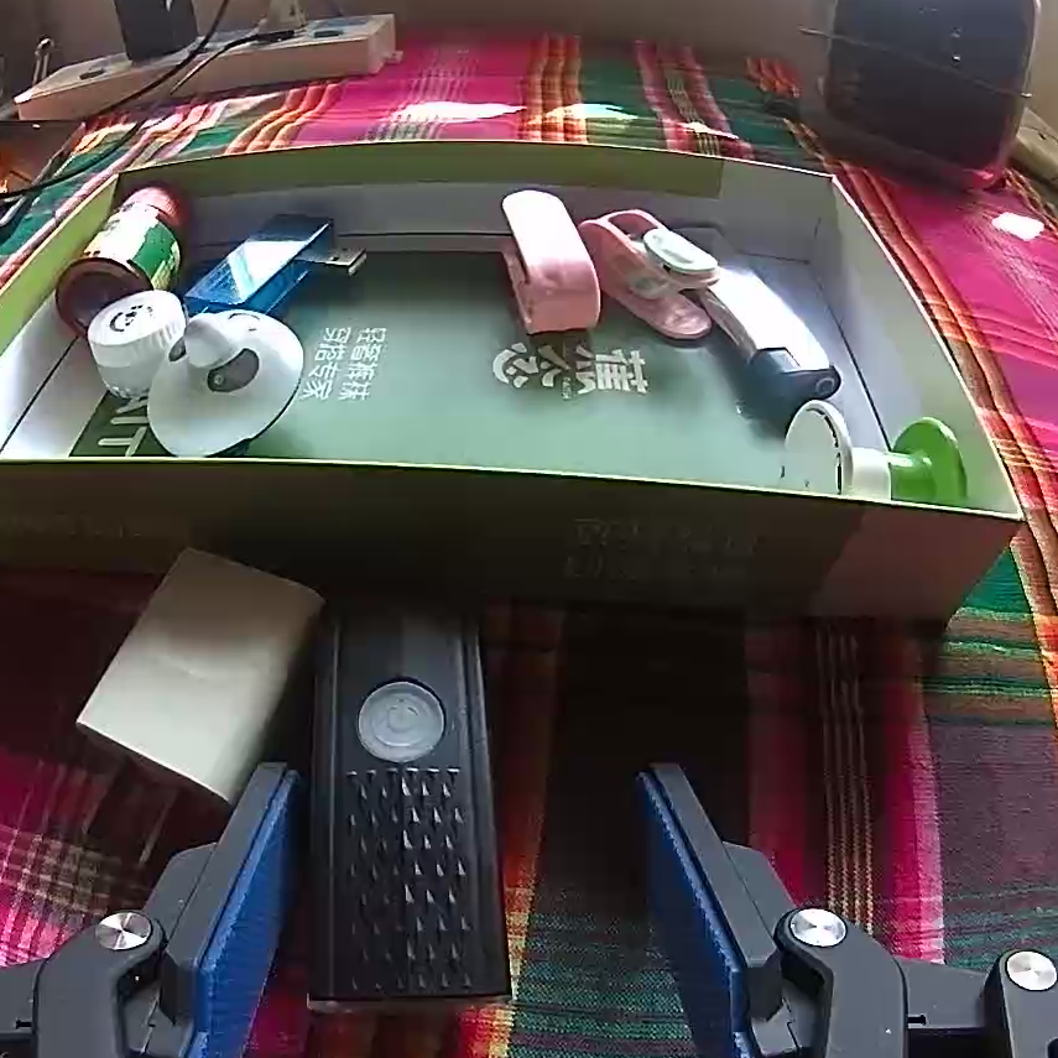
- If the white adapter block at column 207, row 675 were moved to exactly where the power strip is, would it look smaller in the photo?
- Yes.
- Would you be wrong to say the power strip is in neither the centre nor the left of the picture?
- Yes.
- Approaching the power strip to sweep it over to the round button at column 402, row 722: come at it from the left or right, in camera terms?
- Left.
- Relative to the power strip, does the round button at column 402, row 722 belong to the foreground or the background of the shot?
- The foreground.
